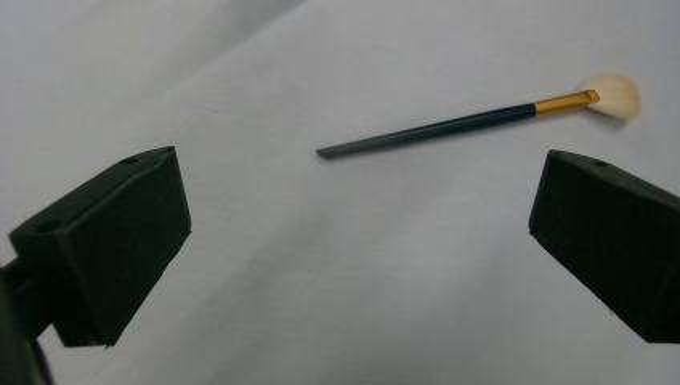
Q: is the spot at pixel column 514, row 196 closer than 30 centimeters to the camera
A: yes
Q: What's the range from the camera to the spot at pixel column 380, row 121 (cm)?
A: 17.3
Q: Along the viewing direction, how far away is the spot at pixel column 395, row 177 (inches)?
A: 6.5
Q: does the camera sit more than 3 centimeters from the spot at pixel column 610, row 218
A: yes
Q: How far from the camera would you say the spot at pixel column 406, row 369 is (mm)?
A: 143
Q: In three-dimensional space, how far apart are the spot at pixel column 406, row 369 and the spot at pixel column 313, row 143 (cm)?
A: 10.8
